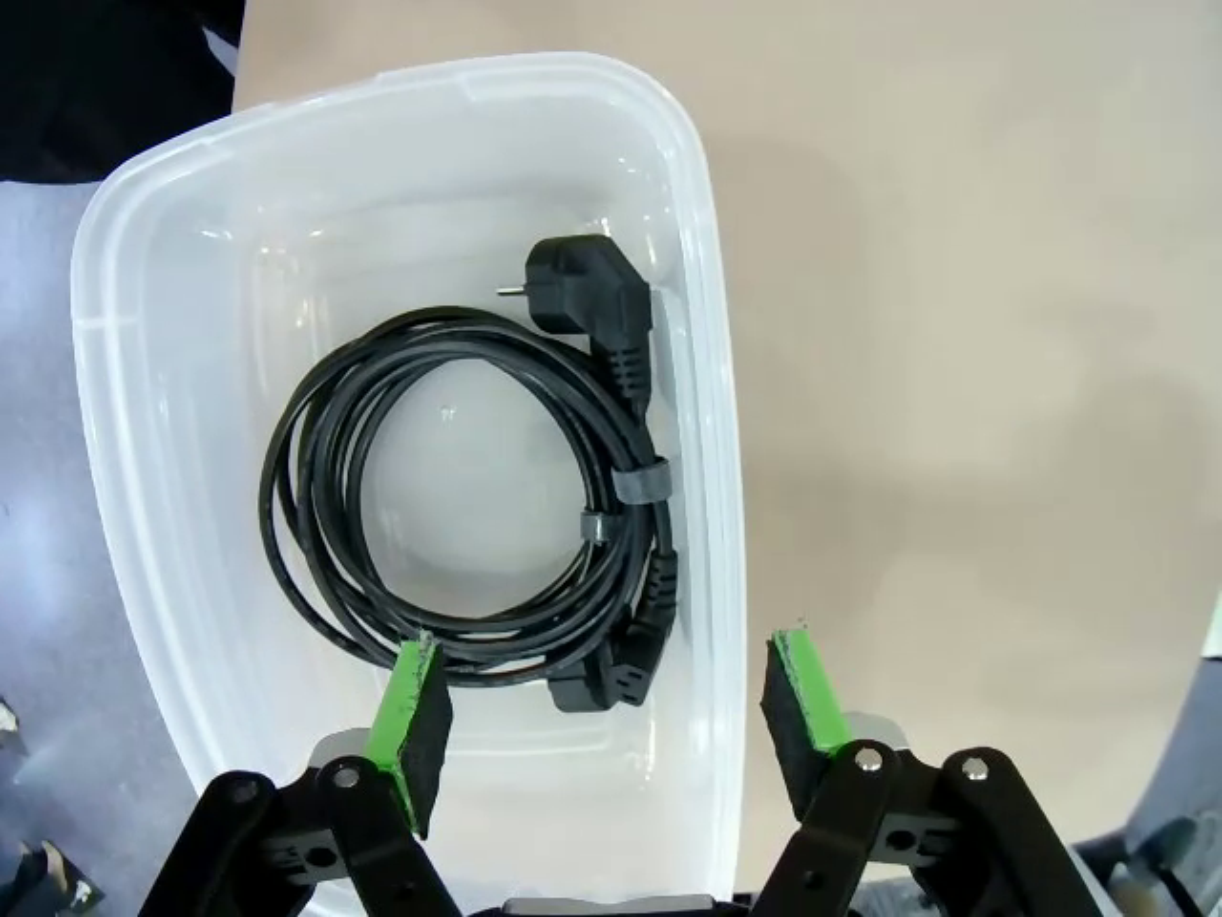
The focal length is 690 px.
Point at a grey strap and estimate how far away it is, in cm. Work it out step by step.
Location: (638, 480)
Edge pixels: (614, 490), (670, 479)
Size in pixels = sqrt((670 - 614)^2 + (490 - 479)^2) = 57 px
True size: about 2.1 cm
Distance from the camera = focal length * true size / size in pixels = 690 * 2.1 / 57 = 25.4 cm
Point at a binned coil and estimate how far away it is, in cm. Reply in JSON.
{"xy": [306, 476], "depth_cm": 27.6}
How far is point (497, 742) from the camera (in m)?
0.339
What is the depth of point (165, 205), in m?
0.193
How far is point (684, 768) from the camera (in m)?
0.348
